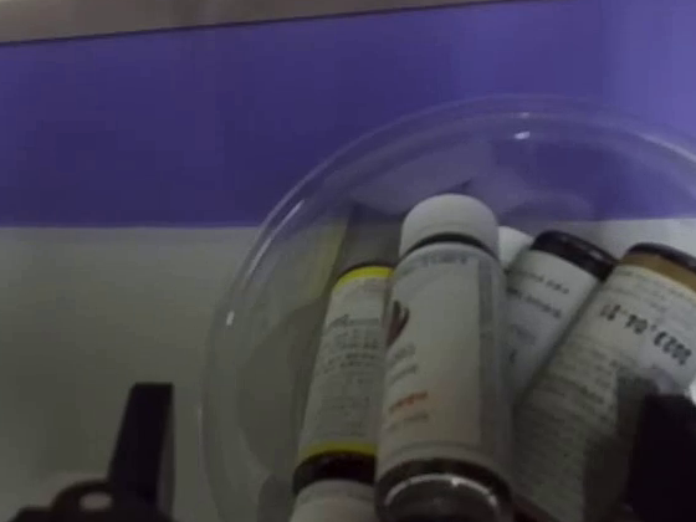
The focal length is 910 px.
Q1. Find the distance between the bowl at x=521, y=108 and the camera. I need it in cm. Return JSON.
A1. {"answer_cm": 25}

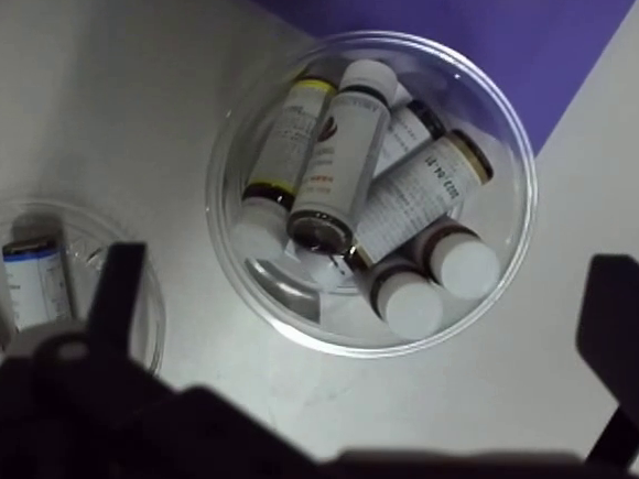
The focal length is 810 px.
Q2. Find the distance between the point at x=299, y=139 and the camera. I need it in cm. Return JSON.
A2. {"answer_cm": 31}

